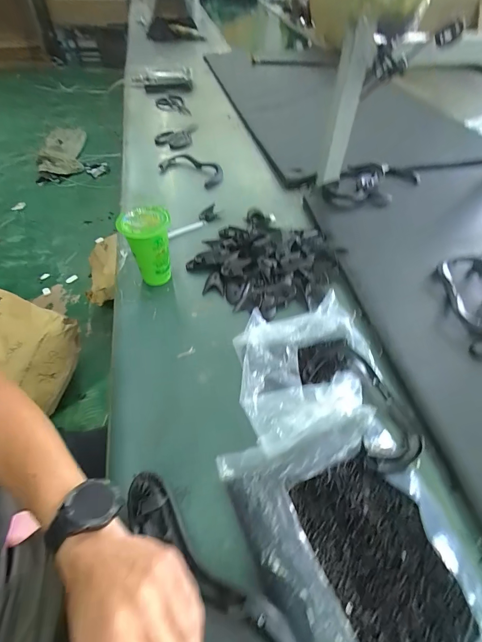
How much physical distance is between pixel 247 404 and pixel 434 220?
0.635 meters

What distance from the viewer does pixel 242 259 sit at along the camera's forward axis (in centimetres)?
65.8

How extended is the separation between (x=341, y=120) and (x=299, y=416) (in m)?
0.674

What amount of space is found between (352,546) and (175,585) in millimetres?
207

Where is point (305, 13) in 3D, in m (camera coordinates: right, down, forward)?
(0.407, -1.954, 2.063)

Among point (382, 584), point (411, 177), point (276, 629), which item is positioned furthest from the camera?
point (411, 177)

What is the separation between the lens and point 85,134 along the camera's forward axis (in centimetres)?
228.1

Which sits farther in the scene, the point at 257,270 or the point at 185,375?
the point at 257,270

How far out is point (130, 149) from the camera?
38.47 inches

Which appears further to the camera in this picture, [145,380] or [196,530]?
[145,380]

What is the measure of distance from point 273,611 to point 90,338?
1338 millimetres

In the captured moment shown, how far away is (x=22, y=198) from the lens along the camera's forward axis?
6.536ft

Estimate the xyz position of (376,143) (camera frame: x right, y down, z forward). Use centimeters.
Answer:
(33.5, -43.9, 81.0)

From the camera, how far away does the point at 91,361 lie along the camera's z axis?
51.71 inches

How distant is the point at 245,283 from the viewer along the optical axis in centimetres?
62.7

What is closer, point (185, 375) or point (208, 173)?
point (185, 375)

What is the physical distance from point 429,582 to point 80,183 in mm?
2409

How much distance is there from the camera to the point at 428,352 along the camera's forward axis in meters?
0.540

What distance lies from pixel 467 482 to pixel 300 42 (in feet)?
8.417

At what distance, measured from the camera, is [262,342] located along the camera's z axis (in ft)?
1.741

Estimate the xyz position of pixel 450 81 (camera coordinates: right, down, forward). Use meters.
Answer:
(0.892, -1.018, 1.395)

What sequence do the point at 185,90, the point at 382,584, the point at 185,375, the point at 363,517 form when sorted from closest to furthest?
1. the point at 382,584
2. the point at 363,517
3. the point at 185,375
4. the point at 185,90

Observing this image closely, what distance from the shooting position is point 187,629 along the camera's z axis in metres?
0.259
